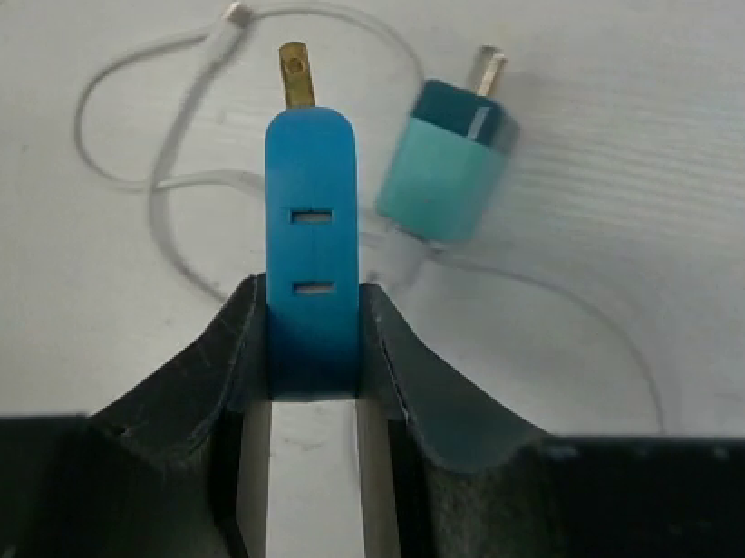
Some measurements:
If a cloth were dragged sideways across the view toward the left, which would be the final one it met, the flat blue plug @ x=312, y=203 or the teal charger @ x=448, y=158?
1: the flat blue plug
2: the teal charger
Answer: 1
If a plate must go to the left of both the teal charger @ x=448, y=158 and the flat blue plug @ x=312, y=203 in the image, which one must it go beside, the flat blue plug @ x=312, y=203 or the teal charger @ x=448, y=158?
1: the flat blue plug
2: the teal charger
Answer: 1
